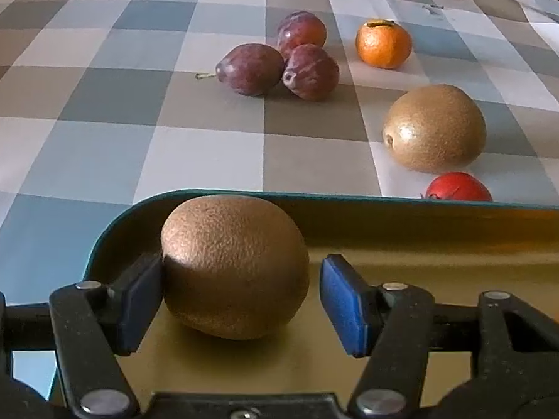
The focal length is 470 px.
How wide do my fingers need to spread to hold the plum at column 312, row 72 in m? Answer in JSON.
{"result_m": 0.036}
quick check: the plum at column 312, row 72 or the gold tray at column 455, row 250 closer to cam? Answer in JSON.
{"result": "gold tray"}
Looking at this photo, what's the depth of the brown kiwi at column 235, row 254 in m? Answer in JSON.
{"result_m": 0.154}
In three-dimensional space, how far apart are the brown kiwi at column 235, row 254 and the plum at column 312, row 72 in m? Answer in JSON.
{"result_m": 0.162}
